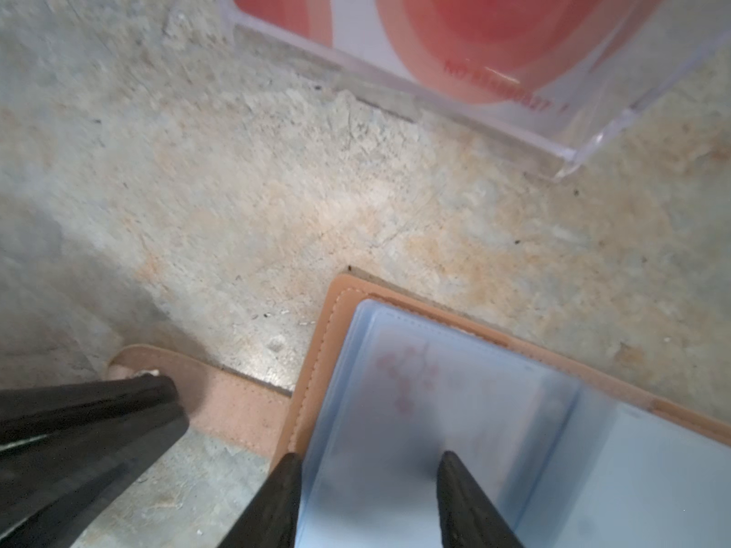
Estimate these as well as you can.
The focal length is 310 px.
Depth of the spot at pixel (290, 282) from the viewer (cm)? 9.9 cm or so.
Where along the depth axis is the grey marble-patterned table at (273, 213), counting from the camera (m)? Looks like 0.098 m.
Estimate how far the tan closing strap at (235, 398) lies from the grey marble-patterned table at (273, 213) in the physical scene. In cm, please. It comes to 5.8 cm.
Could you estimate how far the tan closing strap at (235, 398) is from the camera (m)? The camera is 0.101 m from the tan closing strap at (235, 398).
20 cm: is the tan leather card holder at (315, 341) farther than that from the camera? No
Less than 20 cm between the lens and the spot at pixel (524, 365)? Yes
